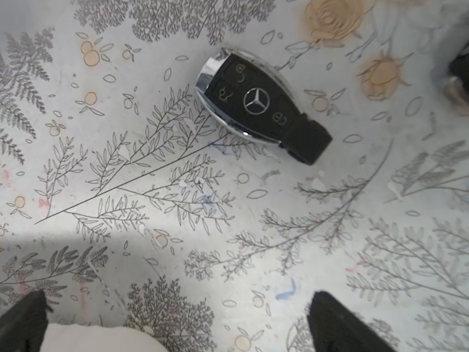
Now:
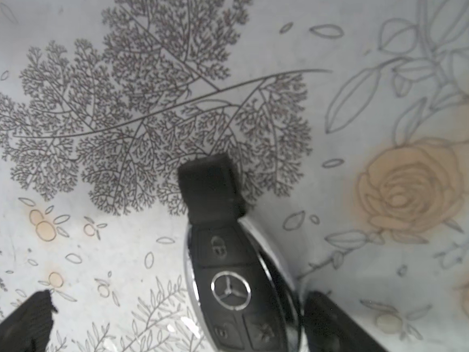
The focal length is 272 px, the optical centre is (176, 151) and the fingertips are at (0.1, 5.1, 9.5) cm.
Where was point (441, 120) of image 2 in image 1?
out of view
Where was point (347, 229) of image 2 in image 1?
[298, 40]
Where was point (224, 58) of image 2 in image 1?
out of view
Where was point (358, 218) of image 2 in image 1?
[305, 33]
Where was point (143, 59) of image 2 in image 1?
out of view
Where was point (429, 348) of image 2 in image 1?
[343, 119]
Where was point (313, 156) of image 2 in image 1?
out of view
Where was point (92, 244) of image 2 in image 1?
[127, 65]
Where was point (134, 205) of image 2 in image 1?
[164, 33]
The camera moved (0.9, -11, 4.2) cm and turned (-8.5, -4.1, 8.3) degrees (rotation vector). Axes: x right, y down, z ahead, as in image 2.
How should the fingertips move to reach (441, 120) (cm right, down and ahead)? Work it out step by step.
In image 1: out of view, so can't triangulate
Estimated depth ≈ 7.6 cm
Right of the camera = (x - centre x) · depth / focal length = (441 - 176) · 7.6 / 272 = 7.4 cm
Down from the camera = (y - centre y) · depth / focal length = (120 - 151) · 7.6 / 272 = -0.9 cm
Offset = (right, down, depth) - fingertips = (7.4, -0.9, 7.6) - (0.1, 5.1, 9.5) = (7.3, -6.0, -1.9) cm
Is that point where the fingertips would close? no
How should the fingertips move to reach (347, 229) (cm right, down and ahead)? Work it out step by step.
In image 1: (298, 40)
Lens distortion: small
Without the rotation = (298, 40) rotated by (8.5, 4.1, -8.3) degrees = (311, -36)
Shift in y = -36 - 229 = -265 px
Pixels from centre = -36 - 151 = -187 px
Depth = (focal length · move down - pixels from centre · move ahead) / shift = (272 · (-11) - (-187) · 4.2) / (-265) = (-2992 - (-785.4)) / (-265) = -2206.6 / (-265) = 8.3 cm
Right of the camera ≈ 5.2 cm
Down from the camera ≈ 2.2 cm
Offset = (right, down, depth) - fingertips = (5.2, 2.2, 8.3) - (0.1, 5.1, 9.5) = (5.1, -2.9, -1.2) cm
Is that point where the fingertips would close? no
